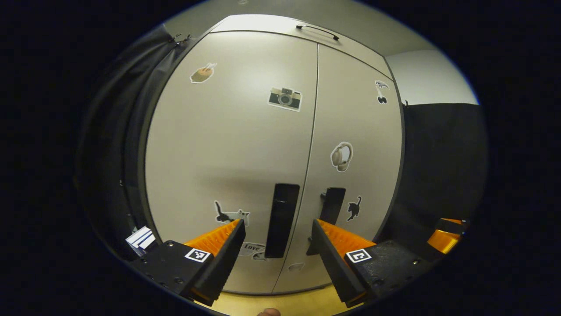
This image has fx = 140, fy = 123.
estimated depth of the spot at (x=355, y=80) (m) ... 0.215
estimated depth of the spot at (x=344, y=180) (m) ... 0.217
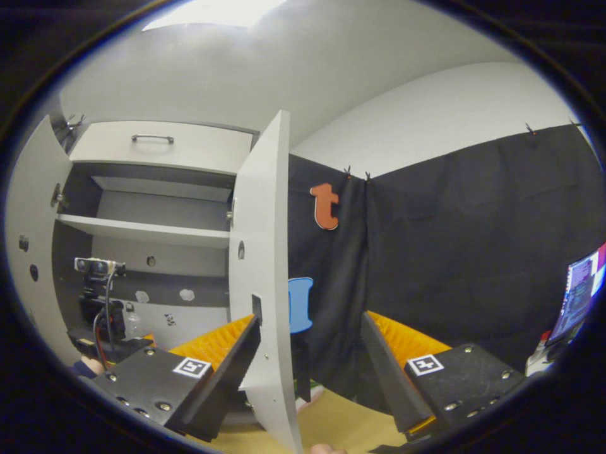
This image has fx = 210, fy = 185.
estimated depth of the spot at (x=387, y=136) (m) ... 1.322
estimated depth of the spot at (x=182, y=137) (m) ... 0.399
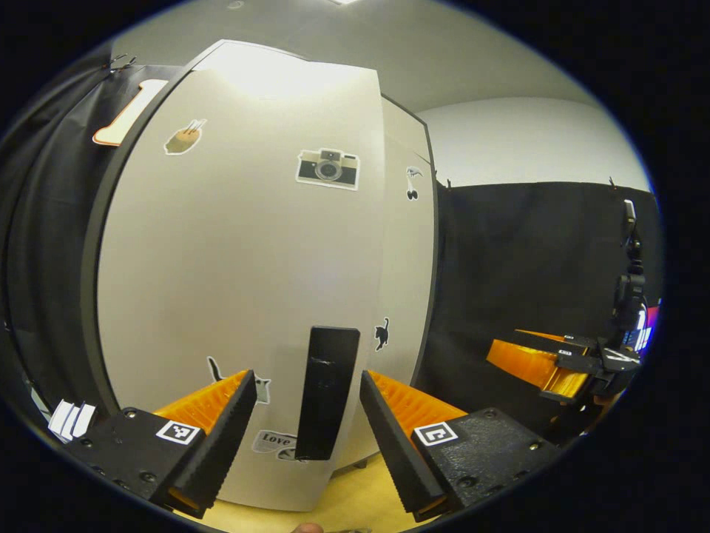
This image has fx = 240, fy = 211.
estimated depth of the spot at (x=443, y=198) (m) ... 1.303
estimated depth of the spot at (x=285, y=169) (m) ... 0.163
